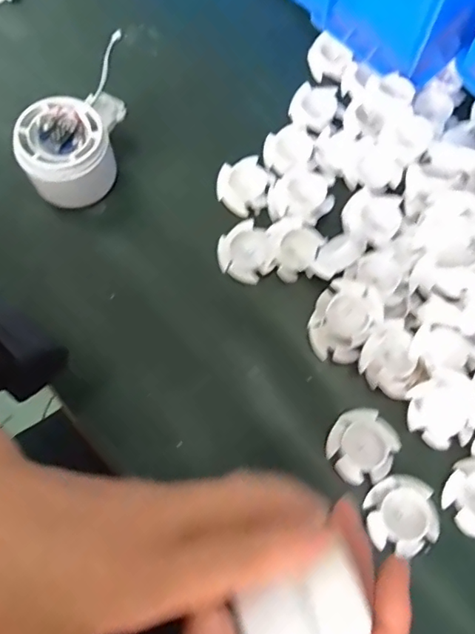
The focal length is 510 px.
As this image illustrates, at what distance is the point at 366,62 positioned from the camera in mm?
379

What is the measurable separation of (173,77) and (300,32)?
123 mm

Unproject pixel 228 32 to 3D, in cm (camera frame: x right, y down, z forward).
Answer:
(-0.8, -24.7, 42.9)

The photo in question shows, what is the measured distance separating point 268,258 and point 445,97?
7.42 inches

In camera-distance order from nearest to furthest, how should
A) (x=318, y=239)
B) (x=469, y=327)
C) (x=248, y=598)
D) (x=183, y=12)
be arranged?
(x=248, y=598), (x=469, y=327), (x=318, y=239), (x=183, y=12)

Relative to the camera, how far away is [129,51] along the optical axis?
1.331 feet

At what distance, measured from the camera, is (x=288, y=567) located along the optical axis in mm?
205

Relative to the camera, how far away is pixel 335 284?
32.8 cm

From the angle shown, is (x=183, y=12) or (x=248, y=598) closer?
(x=248, y=598)

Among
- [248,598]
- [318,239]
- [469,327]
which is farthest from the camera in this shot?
[318,239]

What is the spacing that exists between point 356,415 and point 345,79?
0.835ft

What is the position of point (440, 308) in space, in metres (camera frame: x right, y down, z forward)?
(0.123, -0.006, 0.307)

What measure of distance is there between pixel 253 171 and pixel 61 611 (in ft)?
0.922

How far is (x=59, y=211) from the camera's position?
366 millimetres

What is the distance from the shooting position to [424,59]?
0.372 meters

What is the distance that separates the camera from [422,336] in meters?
0.312

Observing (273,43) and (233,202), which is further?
(273,43)

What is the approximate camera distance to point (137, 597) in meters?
0.197

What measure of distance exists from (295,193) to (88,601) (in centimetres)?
25.9

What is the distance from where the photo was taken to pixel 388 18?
35.3cm

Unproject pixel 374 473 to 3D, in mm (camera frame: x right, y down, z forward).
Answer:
(81, 92, 309)

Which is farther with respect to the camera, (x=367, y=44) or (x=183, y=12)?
(x=183, y=12)
